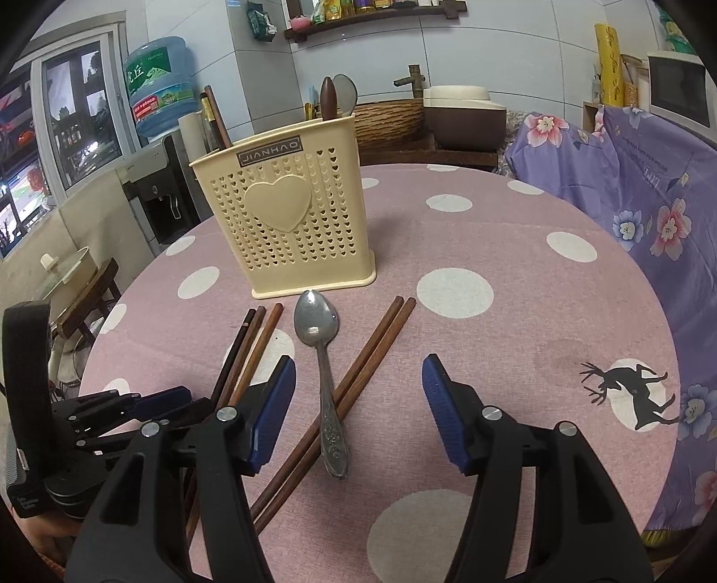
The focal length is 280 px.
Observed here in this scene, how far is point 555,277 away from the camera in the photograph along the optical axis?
227mm

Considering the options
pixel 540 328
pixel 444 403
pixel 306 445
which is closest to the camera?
pixel 444 403

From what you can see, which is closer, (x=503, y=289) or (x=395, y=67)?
(x=503, y=289)

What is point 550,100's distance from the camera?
28.48 inches

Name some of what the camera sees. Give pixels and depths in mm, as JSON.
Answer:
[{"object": "cream holder", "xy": [287, 233], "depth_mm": 229}, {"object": "table", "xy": [515, 340], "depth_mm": 185}, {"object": "spoon", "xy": [321, 350], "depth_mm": 206}]

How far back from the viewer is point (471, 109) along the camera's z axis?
0.531 m

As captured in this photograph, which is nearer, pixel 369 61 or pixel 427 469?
pixel 427 469

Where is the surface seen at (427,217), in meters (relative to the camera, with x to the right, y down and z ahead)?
(0.092, -0.096, 0.354)

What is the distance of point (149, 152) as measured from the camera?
2.092 feet

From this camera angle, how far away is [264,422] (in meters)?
0.077

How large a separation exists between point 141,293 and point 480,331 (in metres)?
0.470

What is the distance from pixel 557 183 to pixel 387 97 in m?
0.793

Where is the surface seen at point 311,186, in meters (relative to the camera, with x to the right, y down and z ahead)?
(-0.037, -0.079, 0.201)

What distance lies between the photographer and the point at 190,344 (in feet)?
0.783

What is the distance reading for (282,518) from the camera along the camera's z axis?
11.4cm

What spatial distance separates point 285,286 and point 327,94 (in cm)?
18.9

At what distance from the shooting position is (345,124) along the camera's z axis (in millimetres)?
170

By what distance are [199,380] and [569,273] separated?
1.221ft
